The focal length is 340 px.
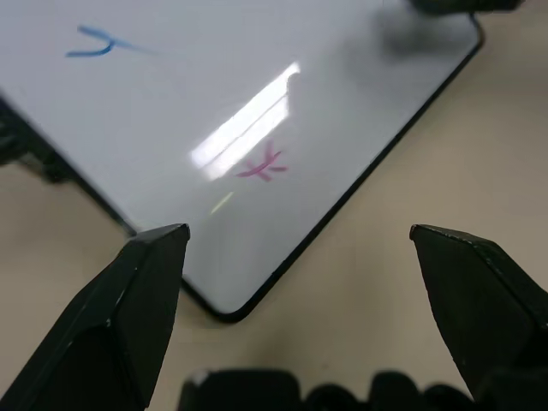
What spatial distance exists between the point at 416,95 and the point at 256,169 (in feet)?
0.392

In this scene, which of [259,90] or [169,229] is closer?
[169,229]

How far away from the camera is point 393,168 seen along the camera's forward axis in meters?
0.201

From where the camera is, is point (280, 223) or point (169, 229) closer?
point (169, 229)

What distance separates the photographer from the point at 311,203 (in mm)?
168

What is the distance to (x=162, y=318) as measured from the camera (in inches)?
3.13

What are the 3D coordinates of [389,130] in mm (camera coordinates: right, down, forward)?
(67, -45, 196)

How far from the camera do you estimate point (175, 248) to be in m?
0.094

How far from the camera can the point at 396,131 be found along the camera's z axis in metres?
0.197

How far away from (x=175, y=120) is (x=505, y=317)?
0.143 metres

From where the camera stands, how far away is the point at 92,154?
0.464 feet

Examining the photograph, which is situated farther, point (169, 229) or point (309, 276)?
point (309, 276)

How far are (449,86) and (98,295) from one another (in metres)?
0.248

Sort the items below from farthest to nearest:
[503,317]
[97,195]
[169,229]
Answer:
[97,195], [169,229], [503,317]

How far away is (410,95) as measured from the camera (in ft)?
0.683

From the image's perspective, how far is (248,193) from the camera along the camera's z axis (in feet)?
0.529

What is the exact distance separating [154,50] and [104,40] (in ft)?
0.073

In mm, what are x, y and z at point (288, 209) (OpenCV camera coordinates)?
(7, 1, 165)

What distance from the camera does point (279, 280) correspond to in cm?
16.4

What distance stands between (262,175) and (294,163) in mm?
19

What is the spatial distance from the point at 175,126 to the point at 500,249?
0.135 metres

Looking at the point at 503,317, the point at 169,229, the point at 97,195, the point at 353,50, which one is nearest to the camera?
the point at 503,317

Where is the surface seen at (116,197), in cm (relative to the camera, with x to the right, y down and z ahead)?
(-6.6, -0.4, 14.2)
